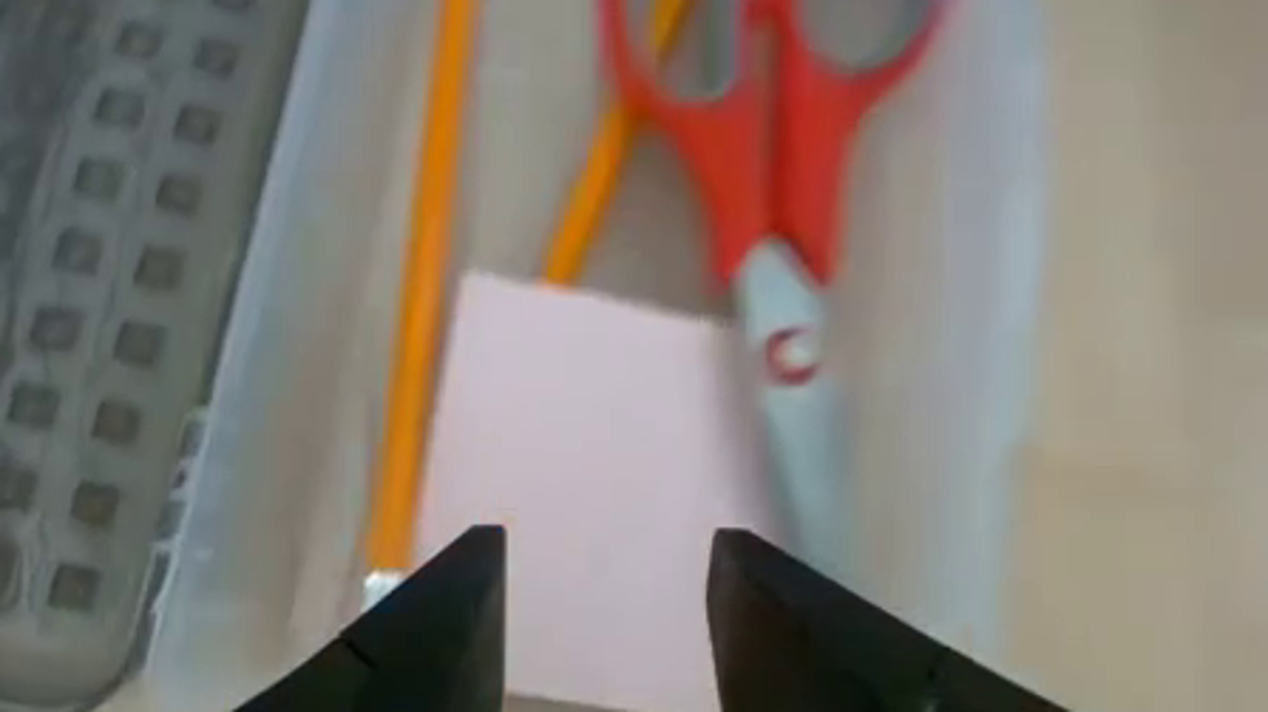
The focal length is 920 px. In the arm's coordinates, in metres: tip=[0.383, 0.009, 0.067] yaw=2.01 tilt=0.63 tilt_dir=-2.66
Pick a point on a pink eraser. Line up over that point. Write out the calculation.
Pink eraser: at (577, 500)
Spot straight below the gripper: (595, 612)
Error right in the image ≈ -0.003 m
Error up in the image ≈ 0.020 m
Image right, in the arm's axes = (cos(yaw), sin(yaw)) = (cos(2.01), sin(2.01)) = (-0.425, 0.905)
Image up, in the arm's axes = (-sin(yaw), cos(yaw)) = (-0.905, -0.425)
Move = error right × image right + error up × image up = -0.003 × (-0.425, 0.905) + 0.020 × (-0.905, -0.425) = (-0.017, -0.011) m
New position = tip + move = (0.383, 0.009) + (-0.017, -0.011) = (0.366, -0.002) m
Distance to move = √((-0.017)² + (-0.011)²) = 0.02025 m
Lined up already (within 0.02 m)? 0.02025 ≥ 0.02, so no
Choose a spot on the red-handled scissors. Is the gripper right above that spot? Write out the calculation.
Red-handled scissors: at (775, 97)
Spot straight below the gripper: (595, 612)
Error right in the image ≈ 0.039 m
Error up in the image ≈ 0.101 m
Image right, in the arm's axes = (cos(yaw), sin(yaw)) = (cos(2.01), sin(2.01)) = (-0.425, 0.905)
Image up, in the arm's axes = (-sin(yaw), cos(yaw)) = (-0.905, -0.425)
Move = error right × image right + error up × image up = 0.039 × (-0.425, 0.905) + 0.101 × (-0.905, -0.425) = (-0.108, -0.008) m
New position = tip + move = (0.383, 0.009) + (-0.108, -0.008) = (0.275, 0.001) m
Distance to move = √((-0.108)² + (-0.008)²) = 0.108 m
Lined up (within 0.02 m)? 0.108 ≥ 0.02, so no
